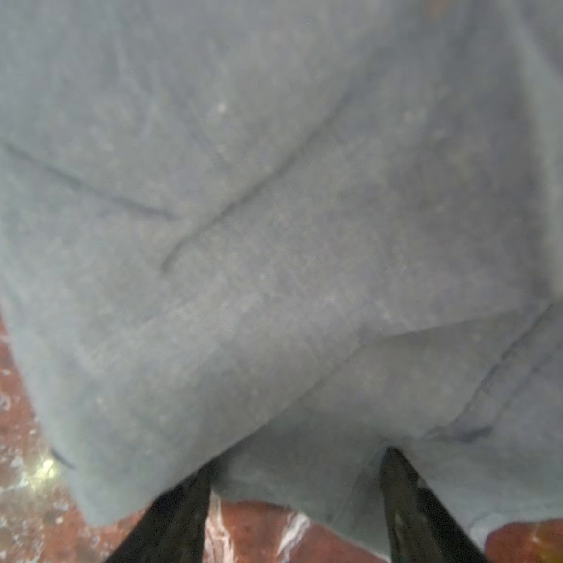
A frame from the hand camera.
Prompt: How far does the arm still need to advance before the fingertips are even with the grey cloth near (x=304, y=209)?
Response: approximately 0.4 inches

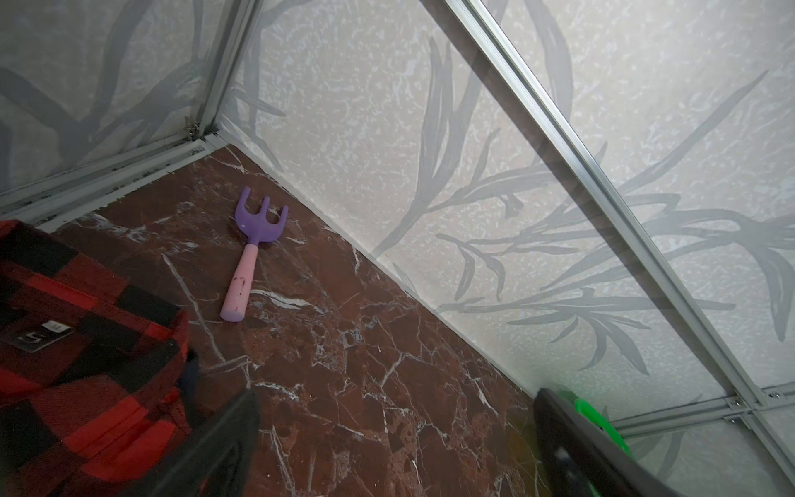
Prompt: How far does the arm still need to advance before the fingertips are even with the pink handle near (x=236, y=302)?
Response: approximately 8.3 inches

